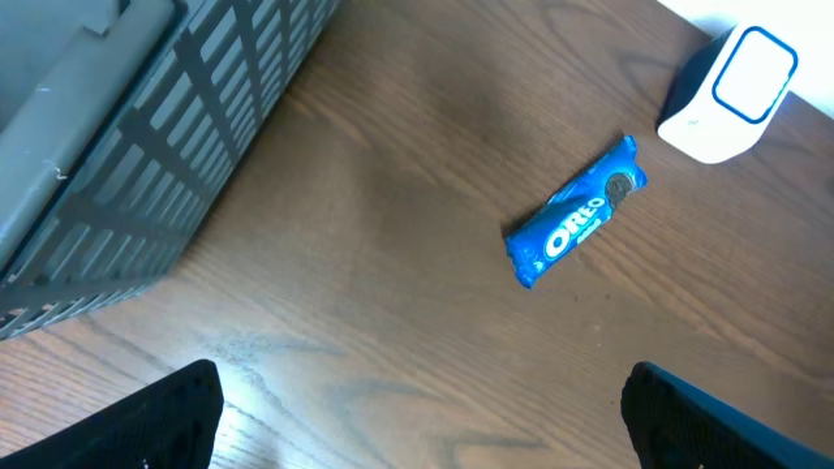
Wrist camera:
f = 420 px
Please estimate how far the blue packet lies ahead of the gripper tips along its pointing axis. 313mm
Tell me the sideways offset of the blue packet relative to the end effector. right 157mm
